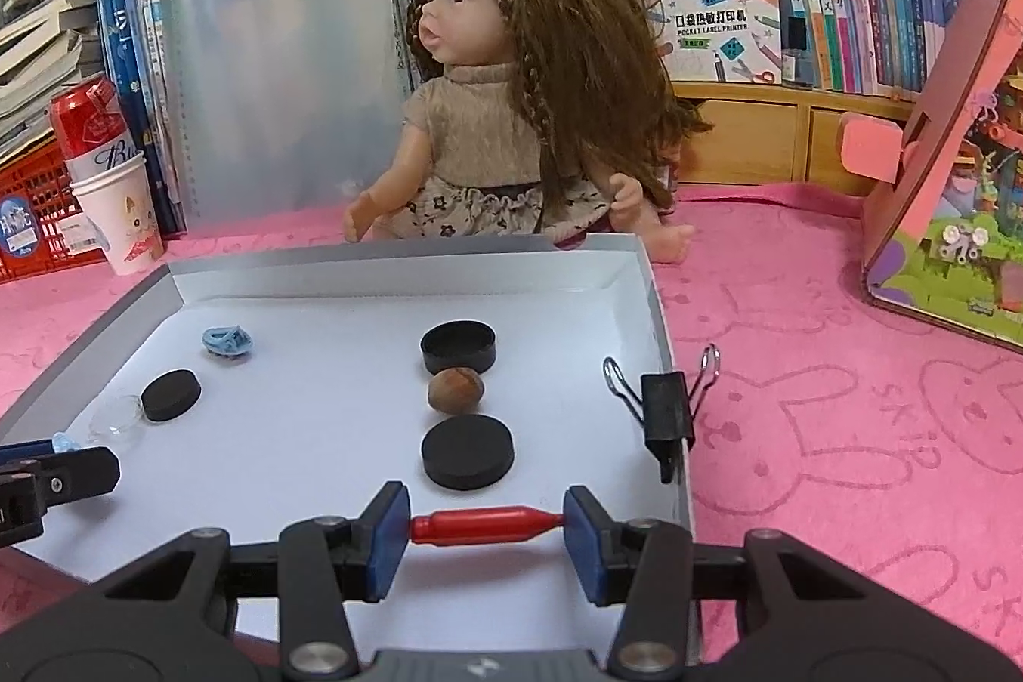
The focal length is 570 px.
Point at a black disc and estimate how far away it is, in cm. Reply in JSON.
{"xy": [464, 451], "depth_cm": 20.0}
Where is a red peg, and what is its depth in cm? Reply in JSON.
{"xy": [477, 526], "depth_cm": 15.4}
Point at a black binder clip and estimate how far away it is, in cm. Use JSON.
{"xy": [666, 406], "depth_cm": 17.2}
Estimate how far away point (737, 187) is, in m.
0.401
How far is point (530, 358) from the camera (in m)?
0.254
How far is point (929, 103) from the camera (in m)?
0.226
